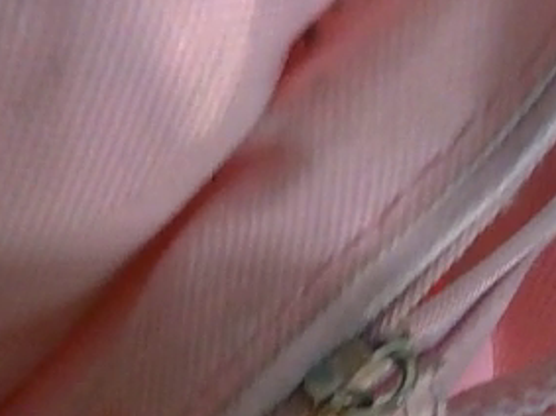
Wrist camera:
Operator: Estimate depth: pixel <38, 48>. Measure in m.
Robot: 0.070 metres.
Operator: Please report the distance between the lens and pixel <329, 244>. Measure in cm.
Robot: 7.9 centimetres.
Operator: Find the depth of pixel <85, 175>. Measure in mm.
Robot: 75 millimetres.
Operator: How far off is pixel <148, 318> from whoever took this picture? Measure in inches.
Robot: 3.2 inches.
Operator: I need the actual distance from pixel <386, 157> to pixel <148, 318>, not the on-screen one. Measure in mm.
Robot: 30 millimetres.
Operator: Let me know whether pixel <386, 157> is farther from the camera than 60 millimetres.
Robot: Yes.
